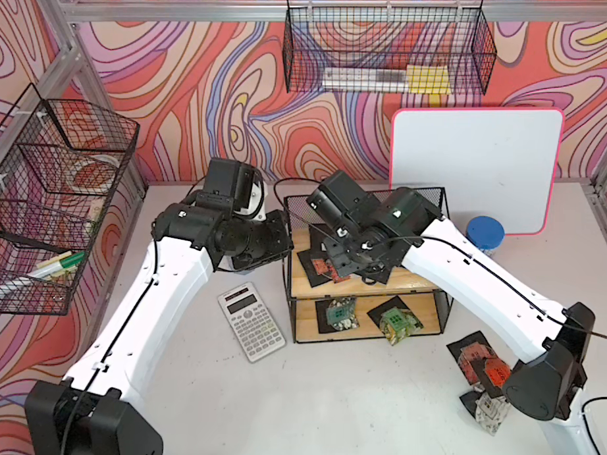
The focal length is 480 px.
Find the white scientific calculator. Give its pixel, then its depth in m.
(249, 318), 0.971 m
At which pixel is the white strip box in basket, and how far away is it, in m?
(336, 81), 0.836 m
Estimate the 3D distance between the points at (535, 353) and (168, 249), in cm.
40.8
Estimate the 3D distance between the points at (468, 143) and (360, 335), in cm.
44.0
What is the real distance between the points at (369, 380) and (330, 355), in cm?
9.0
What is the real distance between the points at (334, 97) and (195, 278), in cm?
66.8
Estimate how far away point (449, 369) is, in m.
0.92
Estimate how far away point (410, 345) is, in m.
0.94
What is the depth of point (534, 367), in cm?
50.3
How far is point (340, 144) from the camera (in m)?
1.18
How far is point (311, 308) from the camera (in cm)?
98.3
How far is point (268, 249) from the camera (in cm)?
70.6
